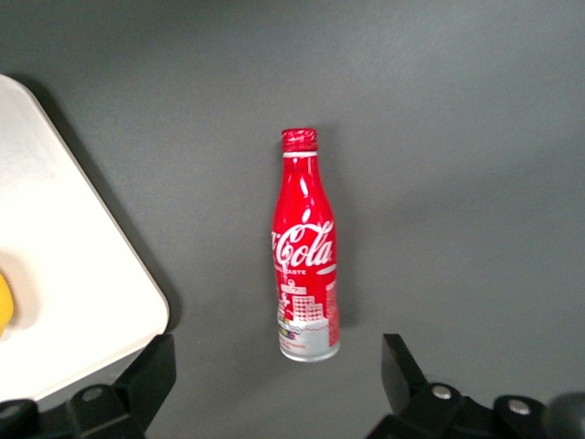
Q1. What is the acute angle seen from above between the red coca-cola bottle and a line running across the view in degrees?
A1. 87

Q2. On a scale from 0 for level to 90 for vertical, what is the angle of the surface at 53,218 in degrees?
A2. 0

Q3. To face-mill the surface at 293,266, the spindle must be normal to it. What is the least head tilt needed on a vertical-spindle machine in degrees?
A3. 18

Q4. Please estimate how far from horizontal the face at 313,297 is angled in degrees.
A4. 11

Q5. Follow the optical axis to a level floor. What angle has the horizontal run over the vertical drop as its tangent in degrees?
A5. 11

